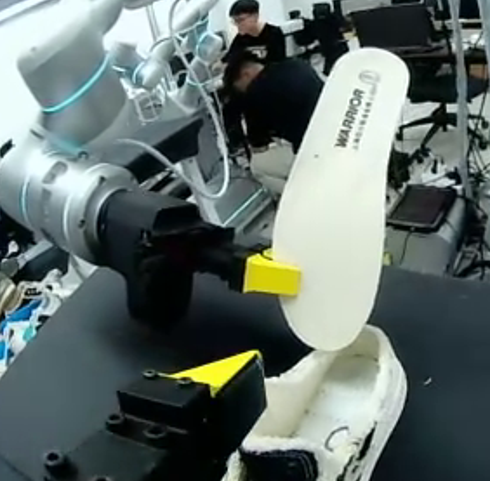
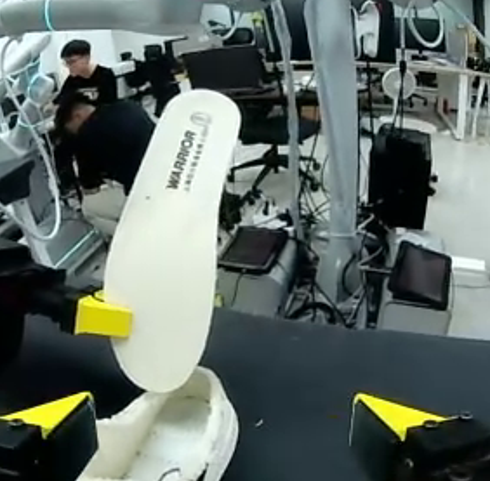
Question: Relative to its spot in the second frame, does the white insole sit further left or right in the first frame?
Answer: Right.

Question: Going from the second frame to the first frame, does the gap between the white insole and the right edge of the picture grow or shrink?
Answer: Shrink.

